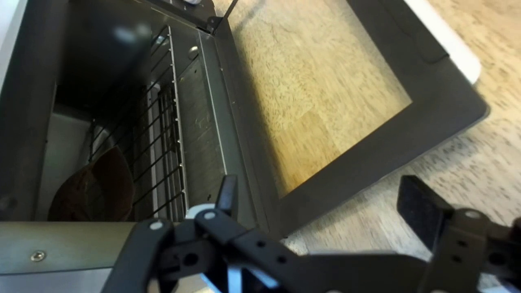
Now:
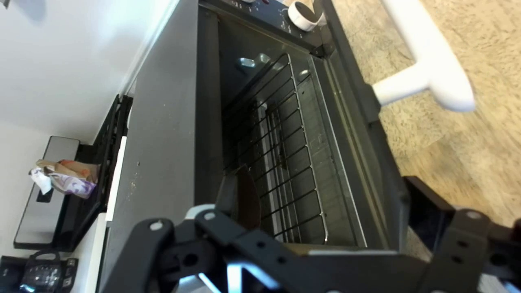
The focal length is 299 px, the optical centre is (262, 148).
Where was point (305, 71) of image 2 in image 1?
[195, 47]
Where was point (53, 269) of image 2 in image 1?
out of view
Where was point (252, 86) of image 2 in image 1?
[139, 63]
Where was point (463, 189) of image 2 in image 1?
[327, 155]
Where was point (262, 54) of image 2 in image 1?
[141, 26]
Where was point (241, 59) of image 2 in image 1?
[114, 30]
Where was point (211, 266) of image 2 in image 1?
on the gripper
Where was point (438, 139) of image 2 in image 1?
[310, 109]
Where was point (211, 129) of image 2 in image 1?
[31, 94]
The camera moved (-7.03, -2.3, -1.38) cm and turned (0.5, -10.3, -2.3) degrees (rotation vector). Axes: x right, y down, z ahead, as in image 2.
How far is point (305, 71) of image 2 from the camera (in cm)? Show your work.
Same point in image 1: (195, 47)
Lens distortion: small
Without the rotation = (195, 47) rotated by (-0.5, 10.3, 2.3) degrees = (254, 51)
Shift in x = 254 - 305 = -51 px
Pixels from centre = 254 - 262 = -8 px
Depth = (focal length · move right - pixels from centre · move ahead) / shift = (299 · (-7.03) - (-8) · (-1.38)) / (-51) = (-2101.97 - 11.04) / (-51) = -2113.01 / (-51) = 41.4 cm
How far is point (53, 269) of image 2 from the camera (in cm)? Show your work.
Same point in image 1: out of view, so can't triangulate
Estimated depth ≈ 149.0 cm
